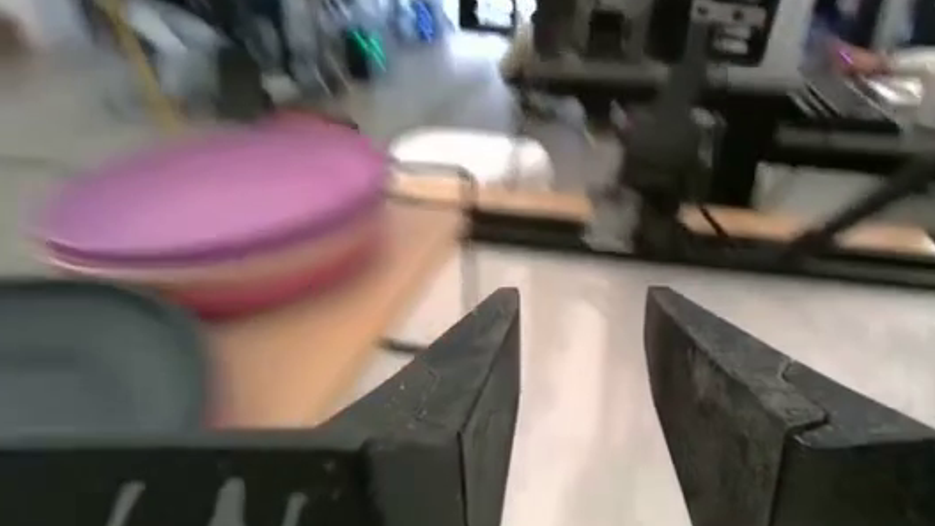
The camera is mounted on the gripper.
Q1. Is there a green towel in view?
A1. No

Q2. Looking at the image, how far left or right of the fingertips is the black plate at [68, 362]? Round it. Don't use digits.
A2. Left: twenty-three centimetres

